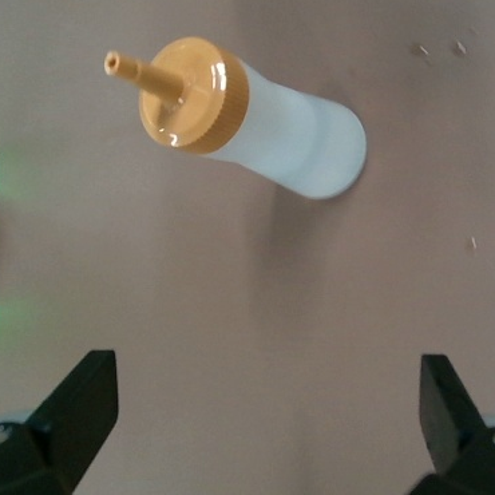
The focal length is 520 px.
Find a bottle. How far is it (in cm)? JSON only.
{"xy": [206, 106], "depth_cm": 23.6}
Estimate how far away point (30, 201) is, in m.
0.525
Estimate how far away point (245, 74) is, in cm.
25.8
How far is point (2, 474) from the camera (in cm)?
9.5
